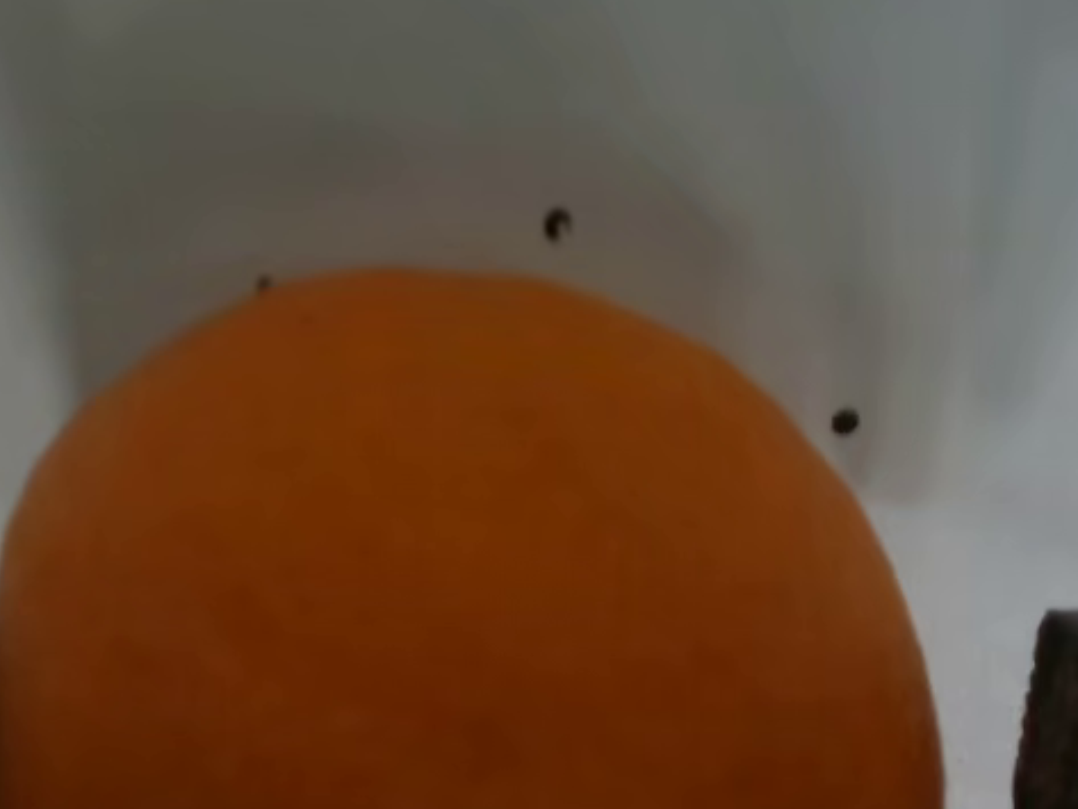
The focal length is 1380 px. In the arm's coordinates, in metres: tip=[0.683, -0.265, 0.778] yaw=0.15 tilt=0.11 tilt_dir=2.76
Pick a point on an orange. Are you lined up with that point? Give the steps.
Orange: at (463, 611)
Going straight down, the gripper lands at: (493, 707)
Gap right in the picture ≈ -0.003 m
Gap up in the picture ≈ 0.017 m
Picture right, in the arm's axes = (cos(yaw), sin(yaw)) = (cos(0.15), sin(0.15)) = (0.989, 0.149)
Picture up, in the arm's axes = (-sin(yaw), cos(yaw)) = (-0.149, 0.989)
Move = gap right × picture right + gap up × picture up = -0.003 × (0.989, 0.149) + 0.017 × (-0.149, 0.989) = (-0.005, 0.016) m
New position = tip + move = (0.683, -0.265) + (-0.005, 0.016) = (0.678, -0.249) m
Distance to move = √((-0.005)² + 0.016²) = 0.017 m
Lined up (within 0.02 m)? 0.017 < 0.02, so yes
